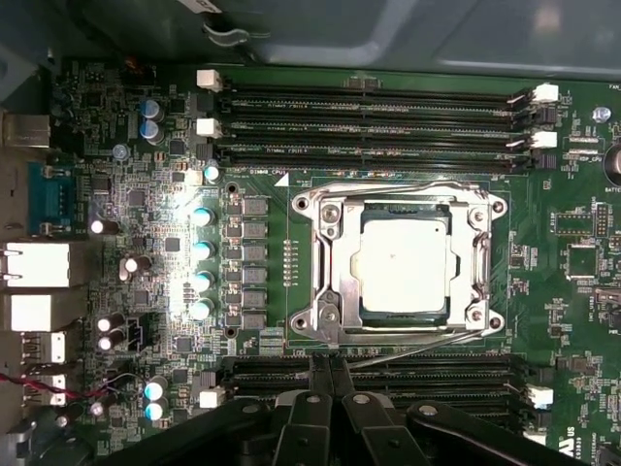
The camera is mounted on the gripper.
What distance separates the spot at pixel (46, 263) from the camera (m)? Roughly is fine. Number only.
0.15
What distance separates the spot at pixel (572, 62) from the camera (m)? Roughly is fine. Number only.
0.17
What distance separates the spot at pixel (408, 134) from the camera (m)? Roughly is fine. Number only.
0.18
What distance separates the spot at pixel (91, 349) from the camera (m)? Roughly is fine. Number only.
0.18
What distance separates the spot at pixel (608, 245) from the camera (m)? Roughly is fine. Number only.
0.19
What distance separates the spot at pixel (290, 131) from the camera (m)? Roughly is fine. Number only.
0.18
